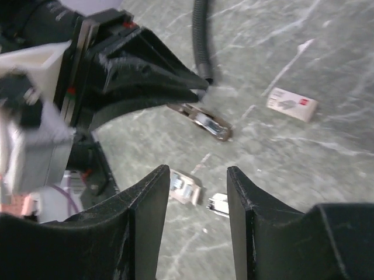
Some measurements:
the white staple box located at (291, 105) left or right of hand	right
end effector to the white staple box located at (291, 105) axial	6.0 in
